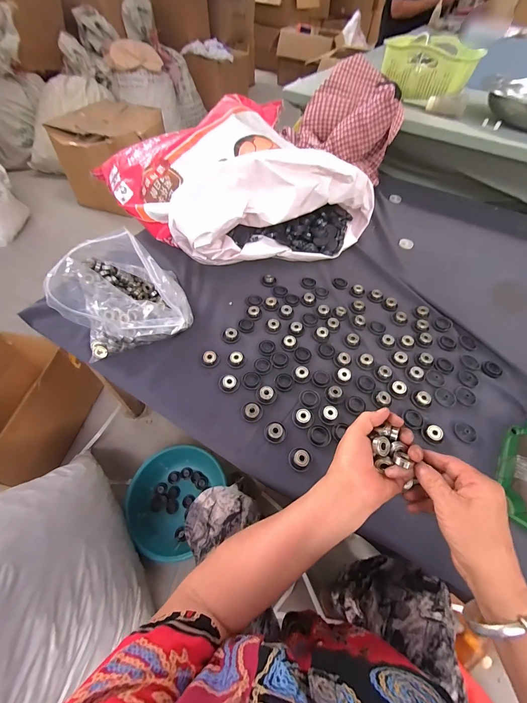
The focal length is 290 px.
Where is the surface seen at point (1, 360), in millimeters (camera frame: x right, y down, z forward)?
(-791, 28, 863)

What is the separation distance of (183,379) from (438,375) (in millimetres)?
448

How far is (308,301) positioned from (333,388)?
206 millimetres

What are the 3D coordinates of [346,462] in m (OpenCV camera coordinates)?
(0.093, 0.125, 0.320)

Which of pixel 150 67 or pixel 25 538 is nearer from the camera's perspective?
pixel 25 538

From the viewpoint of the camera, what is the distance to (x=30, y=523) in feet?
1.673

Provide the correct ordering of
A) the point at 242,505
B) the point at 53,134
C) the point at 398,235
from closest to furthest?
the point at 242,505 < the point at 398,235 < the point at 53,134

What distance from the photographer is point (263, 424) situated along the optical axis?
0.446 m

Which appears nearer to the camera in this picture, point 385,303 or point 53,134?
point 385,303

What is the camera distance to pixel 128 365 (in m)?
0.498

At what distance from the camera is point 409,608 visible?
0.390 metres

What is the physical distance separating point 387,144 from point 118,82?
212.2 cm

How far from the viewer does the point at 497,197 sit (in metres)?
0.858

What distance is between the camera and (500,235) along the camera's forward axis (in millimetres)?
767

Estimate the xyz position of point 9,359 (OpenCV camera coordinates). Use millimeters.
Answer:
(-791, 26, 890)

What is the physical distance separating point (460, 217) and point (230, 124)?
0.678m

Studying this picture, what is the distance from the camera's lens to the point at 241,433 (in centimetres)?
44.1

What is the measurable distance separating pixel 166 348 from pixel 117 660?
1.249 feet

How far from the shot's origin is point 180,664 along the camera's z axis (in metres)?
0.241

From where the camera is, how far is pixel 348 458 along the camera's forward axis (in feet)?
1.056

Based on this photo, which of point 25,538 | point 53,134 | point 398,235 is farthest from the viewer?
point 53,134

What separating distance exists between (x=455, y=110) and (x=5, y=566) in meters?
1.335

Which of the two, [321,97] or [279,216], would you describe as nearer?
[279,216]
